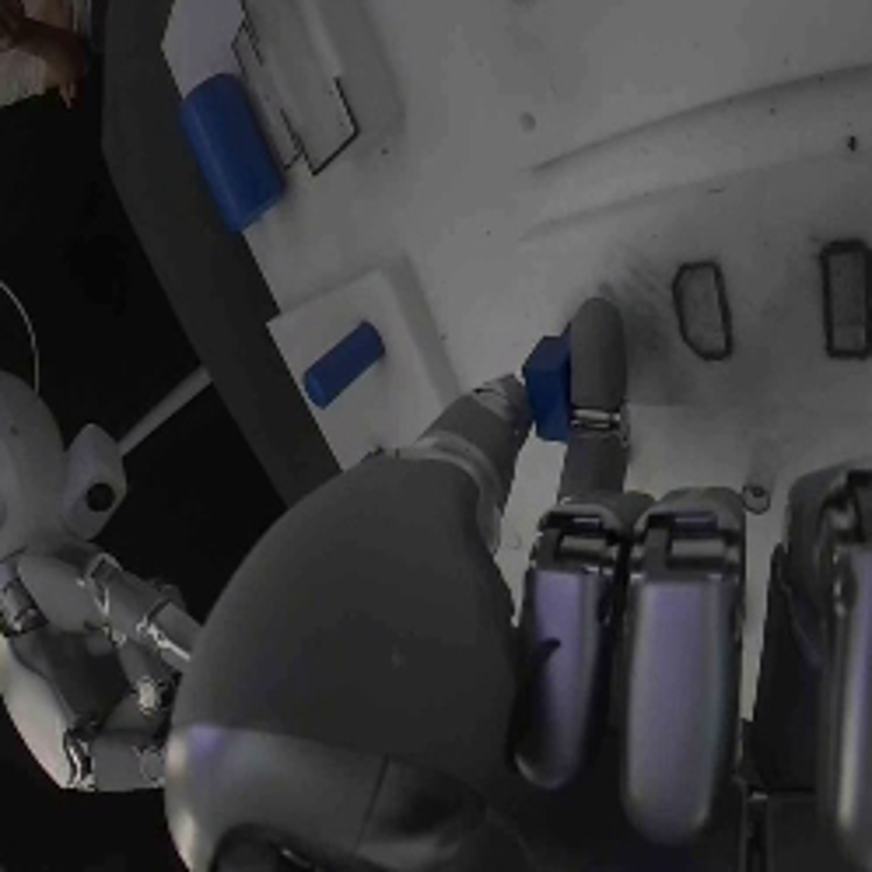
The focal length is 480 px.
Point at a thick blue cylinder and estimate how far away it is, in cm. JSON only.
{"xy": [218, 120], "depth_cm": 18.0}
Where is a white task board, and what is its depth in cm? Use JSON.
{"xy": [386, 407], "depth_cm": 24.1}
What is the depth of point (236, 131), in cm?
18.6
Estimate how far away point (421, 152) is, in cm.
15.6
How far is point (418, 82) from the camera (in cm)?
14.0
